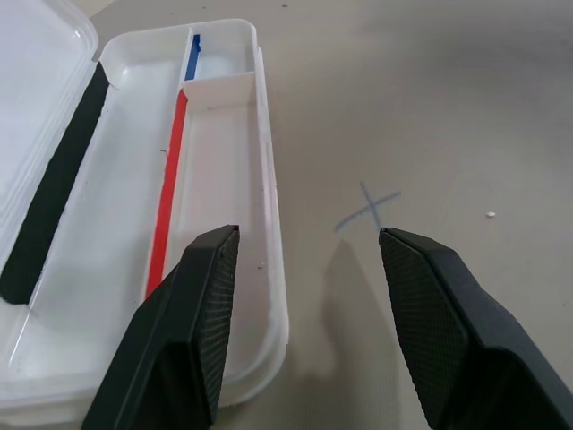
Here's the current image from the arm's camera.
[request] I'm checking: the spot at pixel (200, 36) further than 90 mm from the camera? (yes/no)
[reply] yes
[request] Could you estimate how far the faint pen-drawn cross seen at (371, 206) is from the camera? (Unit: millimeters) Number only.
[reply] 132
[request] How much is the distance from the spot at pixel (167, 120) to the faint pen-drawn cross seen at (371, 206)? (Unit: millimeters) Number only.
[reply] 111
[request] Could you estimate how far the spot at pixel (167, 120) is from the camera? (Unit: millimeters) Number only.
[reply] 177
[request] Distance from camera to the spot at pixel (58, 79): does it exceed 80 mm? (yes/no)
[reply] yes
[request] How far away does the spot at pixel (440, 322) sit from the point where this was shot? (Unit: millimeters) Number only.
[reply] 67
[request] Tell me: the spot at pixel (137, 227) or the spot at pixel (186, 133), which is nearer the camera?
[reply] spot at pixel (137, 227)
[request] Estimate the distance between the camera and the spot at pixel (54, 356). (Unit: millimeters) Number only.
[reply] 108
